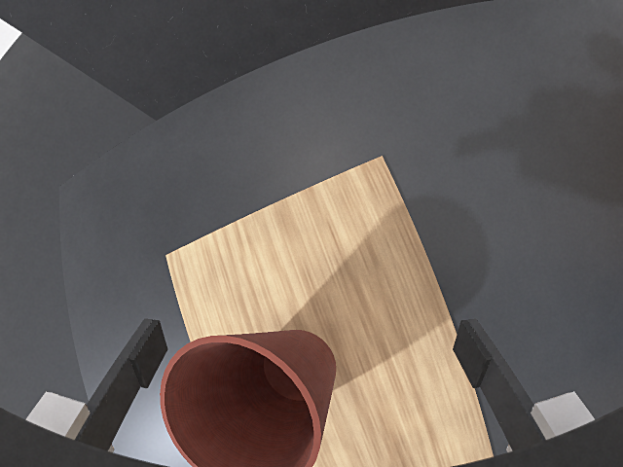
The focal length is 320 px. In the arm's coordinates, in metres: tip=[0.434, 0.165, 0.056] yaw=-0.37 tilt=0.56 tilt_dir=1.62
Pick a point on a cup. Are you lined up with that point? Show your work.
Cup: at (249, 399)
Spot straight below the gripper: (356, 307)
Gap right in the image ≈ -0.068 m
Gap up in the image ≈ -0.064 m
Image right, in the arm's axes = (cos(yaw), sin(yaw)) = (cos(-0.37), sin(-0.37)) = (0.932, -0.362)
Image up, in the arm's axes = (-sin(yaw), cos(yaw)) = (0.362, 0.932)
Move = gap right × image right + gap up × image up = -0.068 × (0.932, -0.362) + (-0.064) × (0.362, 0.932) = (-0.087, -0.035) m
Goal = tip + move = (0.434, 0.165) + (-0.087, -0.035) = (0.347, 0.130) m
Length of the move = √((-0.087)² + (-0.035)²) = 0.094 m
Lined up (within 0.02 m)? 0.094 ≥ 0.02, so no
